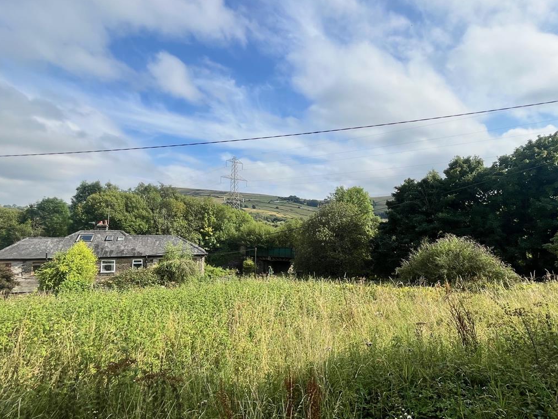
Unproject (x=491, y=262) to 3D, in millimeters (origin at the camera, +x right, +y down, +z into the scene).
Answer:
(7755, 1935, 10937)

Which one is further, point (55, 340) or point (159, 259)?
point (159, 259)

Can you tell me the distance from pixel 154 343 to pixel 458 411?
12.5 feet

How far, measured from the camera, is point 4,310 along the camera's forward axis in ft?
21.7

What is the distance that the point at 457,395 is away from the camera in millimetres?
2368

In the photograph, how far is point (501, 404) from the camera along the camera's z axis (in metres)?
2.06

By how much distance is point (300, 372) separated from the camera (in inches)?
120

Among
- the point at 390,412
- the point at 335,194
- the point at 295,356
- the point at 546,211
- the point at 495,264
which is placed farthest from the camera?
the point at 335,194

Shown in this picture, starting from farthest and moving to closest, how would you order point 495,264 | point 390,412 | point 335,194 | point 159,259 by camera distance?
1. point 335,194
2. point 159,259
3. point 495,264
4. point 390,412

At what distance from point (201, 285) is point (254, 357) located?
7634 mm

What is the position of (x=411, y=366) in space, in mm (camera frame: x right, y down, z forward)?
(1258, 1485, 2894)

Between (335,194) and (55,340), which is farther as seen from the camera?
(335,194)

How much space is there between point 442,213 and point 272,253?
22920 millimetres

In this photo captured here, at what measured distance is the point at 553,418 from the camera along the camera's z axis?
5.96ft

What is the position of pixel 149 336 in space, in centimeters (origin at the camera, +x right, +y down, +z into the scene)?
(-183, 184, 484)

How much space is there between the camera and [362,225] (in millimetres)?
24007

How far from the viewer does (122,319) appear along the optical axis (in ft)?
19.6

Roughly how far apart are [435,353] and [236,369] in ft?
6.90

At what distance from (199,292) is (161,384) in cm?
627

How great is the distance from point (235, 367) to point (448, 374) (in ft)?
7.02

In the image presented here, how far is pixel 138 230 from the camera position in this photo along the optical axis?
173 ft

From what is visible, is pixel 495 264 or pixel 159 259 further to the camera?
pixel 159 259

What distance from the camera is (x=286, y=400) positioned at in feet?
8.54
